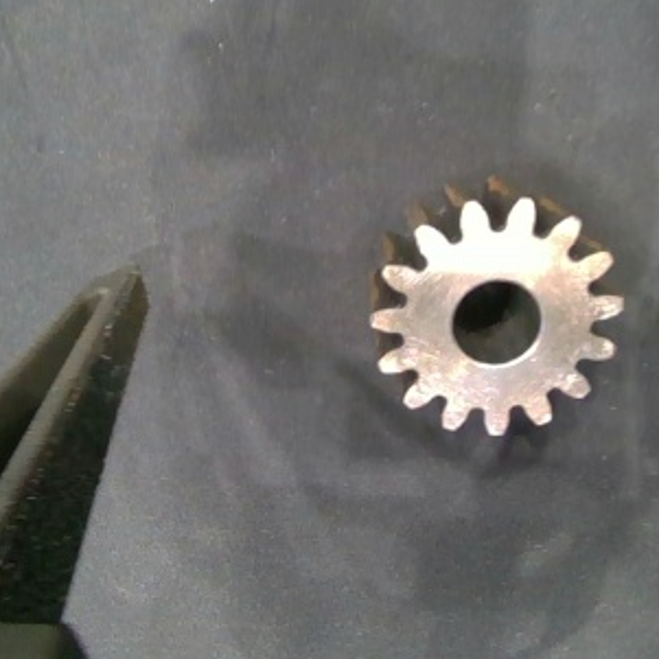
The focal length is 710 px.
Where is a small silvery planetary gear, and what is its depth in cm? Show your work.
Position in the image: (491, 309)
Edge pixels: (389, 251), (577, 362)
Size in the image = sqrt((577 - 389)**2 + (362 - 251)**2) = 218 px
Real size ~ 3.8 cm
Depth = focal length * real size / size in the image = 710 * 3.8 / 218 = 12.4 cm
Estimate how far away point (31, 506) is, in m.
0.08
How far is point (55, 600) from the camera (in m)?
0.09
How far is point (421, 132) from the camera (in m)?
0.13
